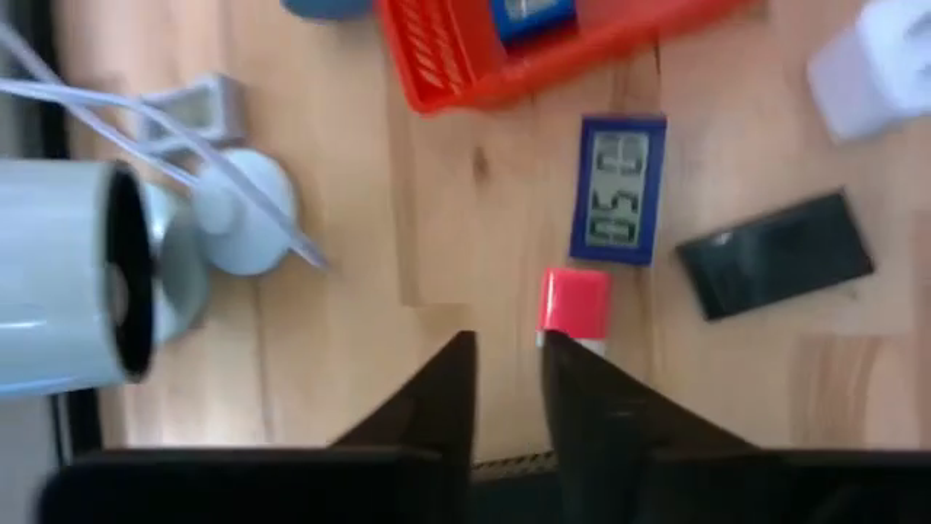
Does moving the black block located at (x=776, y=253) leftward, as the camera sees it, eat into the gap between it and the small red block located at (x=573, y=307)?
yes

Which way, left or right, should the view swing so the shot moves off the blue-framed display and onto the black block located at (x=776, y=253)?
right

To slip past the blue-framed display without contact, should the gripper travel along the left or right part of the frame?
left

